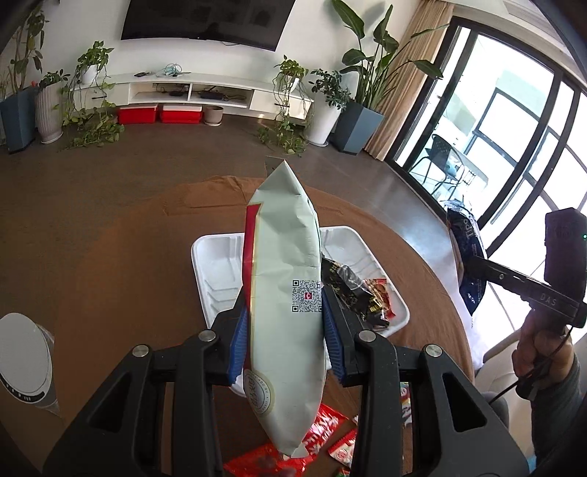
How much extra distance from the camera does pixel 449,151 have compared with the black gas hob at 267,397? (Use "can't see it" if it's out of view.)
can't see it
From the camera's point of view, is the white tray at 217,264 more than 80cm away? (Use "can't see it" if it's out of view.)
No
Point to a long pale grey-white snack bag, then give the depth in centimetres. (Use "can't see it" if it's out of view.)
284,264, 11.2cm
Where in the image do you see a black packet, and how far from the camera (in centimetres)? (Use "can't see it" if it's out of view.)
349,286, 32.1cm
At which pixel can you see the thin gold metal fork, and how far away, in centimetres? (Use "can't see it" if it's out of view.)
can't see it
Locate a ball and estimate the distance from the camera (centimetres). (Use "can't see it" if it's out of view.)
can't see it
